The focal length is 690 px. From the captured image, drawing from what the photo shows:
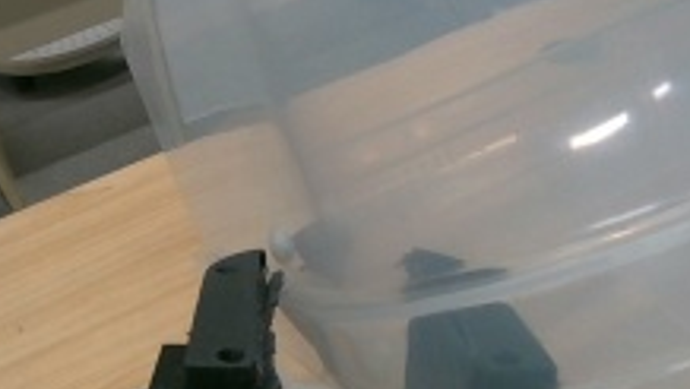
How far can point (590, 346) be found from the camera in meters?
0.076

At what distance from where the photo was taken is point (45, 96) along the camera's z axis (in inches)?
72.62

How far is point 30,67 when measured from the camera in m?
1.809

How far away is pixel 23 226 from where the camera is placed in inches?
17.18

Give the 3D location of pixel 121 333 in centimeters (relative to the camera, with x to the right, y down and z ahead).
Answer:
(-12.0, 7.5, 35.5)

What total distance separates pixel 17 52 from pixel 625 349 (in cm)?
143.8

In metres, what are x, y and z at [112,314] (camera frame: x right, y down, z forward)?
(-0.130, 0.067, 0.366)

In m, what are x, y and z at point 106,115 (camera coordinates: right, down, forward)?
(-0.611, -0.202, 1.725)

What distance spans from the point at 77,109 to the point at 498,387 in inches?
73.14

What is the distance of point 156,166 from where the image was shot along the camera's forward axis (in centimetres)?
47.2

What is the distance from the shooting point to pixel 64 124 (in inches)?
67.58

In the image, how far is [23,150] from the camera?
1.653 meters

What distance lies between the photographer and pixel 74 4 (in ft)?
4.378

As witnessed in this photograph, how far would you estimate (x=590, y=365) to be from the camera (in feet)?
0.252
